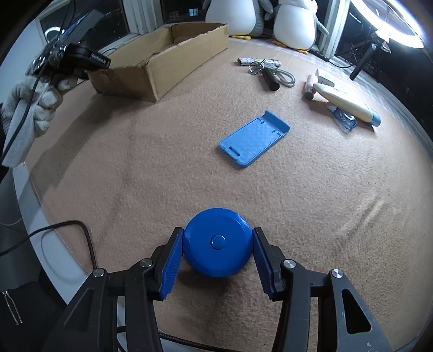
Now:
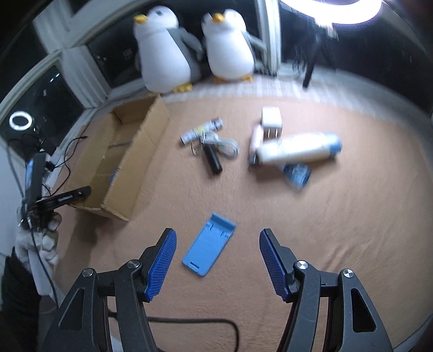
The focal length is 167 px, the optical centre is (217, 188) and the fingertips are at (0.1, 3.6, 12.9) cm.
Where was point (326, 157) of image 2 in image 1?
[368, 120]
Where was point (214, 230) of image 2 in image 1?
[265, 126]
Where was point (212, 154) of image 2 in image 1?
[272, 74]
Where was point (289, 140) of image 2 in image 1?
[341, 92]
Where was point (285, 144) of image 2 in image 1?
[339, 92]
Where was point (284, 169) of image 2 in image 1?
[335, 110]
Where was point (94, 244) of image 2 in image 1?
[102, 124]
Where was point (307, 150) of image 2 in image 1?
[356, 104]
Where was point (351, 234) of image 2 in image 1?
[386, 192]
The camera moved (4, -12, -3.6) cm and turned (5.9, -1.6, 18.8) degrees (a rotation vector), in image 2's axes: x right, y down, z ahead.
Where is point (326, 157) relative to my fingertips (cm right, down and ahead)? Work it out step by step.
In image 1: (368, 120)
Lens distortion: too large to triangulate
Estimated depth ≈ 21.9 cm
Right of the camera ≈ 17.0 cm
Down from the camera ≈ -4.8 cm
Offset = (right, down, depth) - fingertips = (17.0, -4.8, 21.9) - (0.1, 3.6, 12.9) = (16.9, -8.4, 9.0) cm
Between the fingers? no
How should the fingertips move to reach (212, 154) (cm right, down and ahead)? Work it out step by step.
In image 1: (272, 74)
Lens distortion: too large to triangulate
Estimated depth ≈ 25.5 cm
Right of the camera = (x - centre x) * depth / focal length = (212 - 217) * 25.5 / 167 = -0.8 cm
Down from the camera = (y - centre y) * depth / focal length = (154 - 188) * 25.5 / 167 = -5.2 cm
Offset = (right, down, depth) - fingertips = (-0.8, -5.2, 25.5) - (0.1, 3.6, 12.9) = (-0.9, -8.8, 12.6) cm
Between the fingers? no
